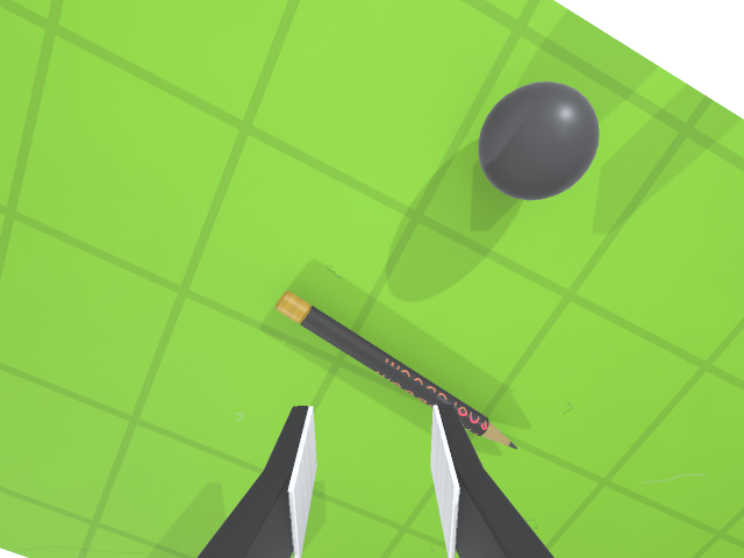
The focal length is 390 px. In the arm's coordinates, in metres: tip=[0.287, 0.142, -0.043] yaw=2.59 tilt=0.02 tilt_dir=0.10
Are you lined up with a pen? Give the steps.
Pen: at (385, 364)
Where the gripper would land: (374, 368)
Offset right in the picture ≈ 0.004 m
Offset up in the picture ≈ 0.006 m
Picture right, in the arm's axes = (cos(yaw), sin(yaw)) = (cos(2.59), sin(2.59)) = (-0.852, 0.524)
Picture up, in the arm's axes = (-sin(yaw), cos(yaw)) = (-0.524, -0.852)
Move = offset right * picture right + offset up * picture up = 0.004 * (-0.852, 0.524) + 0.006 * (-0.524, -0.852) = (-0.007, -0.003) m
New position = tip + move = (0.287, 0.142) + (-0.007, -0.003) = (0.280, 0.139) m
Distance to move = sqrt((-0.007)^2 + (-0.003)^2) = 0.008 m
Lined up (within 0.02 m)? 0.008 < 0.02, so yes
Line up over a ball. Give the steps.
Ball: at (538, 141)
Where the gripper would land: (374, 368)
Offset right in the picture ≈ 0.039 m
Offset up in the picture ≈ 0.076 m
Picture right, in the arm's axes = (cos(yaw), sin(yaw)) = (cos(2.59), sin(2.59)) = (-0.852, 0.524)
Picture up, in the arm's axes = (-sin(yaw), cos(yaw)) = (-0.524, -0.852)
Move = offset right * picture right + offset up * picture up = 0.039 * (-0.852, 0.524) + 0.076 * (-0.524, -0.852) = (-0.073, -0.044) m
New position = tip + move = (0.287, 0.142) + (-0.073, -0.044) = (0.214, 0.098) m
Distance to move = sqrt((-0.073)^2 + (-0.044)^2) = 0.085 m
Lined up before moving (within 0.02 m)? 0.085 >= 0.02, so no
